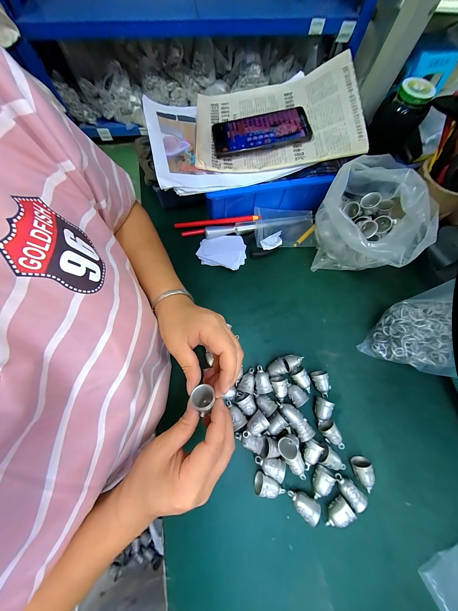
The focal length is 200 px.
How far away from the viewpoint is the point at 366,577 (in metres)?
0.236

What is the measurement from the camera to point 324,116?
0.326 meters

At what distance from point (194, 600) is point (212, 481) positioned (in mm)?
189

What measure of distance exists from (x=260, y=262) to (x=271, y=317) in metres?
0.108

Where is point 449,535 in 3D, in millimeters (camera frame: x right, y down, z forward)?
(285, 297, 253)

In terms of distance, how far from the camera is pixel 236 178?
33.1cm

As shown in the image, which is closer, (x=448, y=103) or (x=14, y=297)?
(x=14, y=297)

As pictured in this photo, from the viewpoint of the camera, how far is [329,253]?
0.330m

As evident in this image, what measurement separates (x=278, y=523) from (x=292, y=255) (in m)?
0.401

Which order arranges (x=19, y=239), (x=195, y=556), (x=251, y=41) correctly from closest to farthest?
(x=19, y=239)
(x=195, y=556)
(x=251, y=41)

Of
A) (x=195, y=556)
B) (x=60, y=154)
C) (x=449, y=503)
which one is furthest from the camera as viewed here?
(x=449, y=503)

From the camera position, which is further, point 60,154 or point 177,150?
point 177,150

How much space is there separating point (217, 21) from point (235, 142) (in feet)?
6.310

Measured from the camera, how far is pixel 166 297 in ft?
0.765

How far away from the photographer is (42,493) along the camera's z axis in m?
0.141

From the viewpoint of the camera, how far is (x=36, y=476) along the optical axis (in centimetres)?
14.1

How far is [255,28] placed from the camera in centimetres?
135.1

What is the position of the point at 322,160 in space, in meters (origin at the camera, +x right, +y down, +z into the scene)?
(0.150, -0.233, 0.314)

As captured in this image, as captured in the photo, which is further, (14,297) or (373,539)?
(373,539)

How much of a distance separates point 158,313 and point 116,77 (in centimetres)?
231.7

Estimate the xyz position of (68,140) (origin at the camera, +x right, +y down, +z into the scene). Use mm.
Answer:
(-117, -120, 143)

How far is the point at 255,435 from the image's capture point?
10.31 inches

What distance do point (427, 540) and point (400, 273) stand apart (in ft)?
1.304
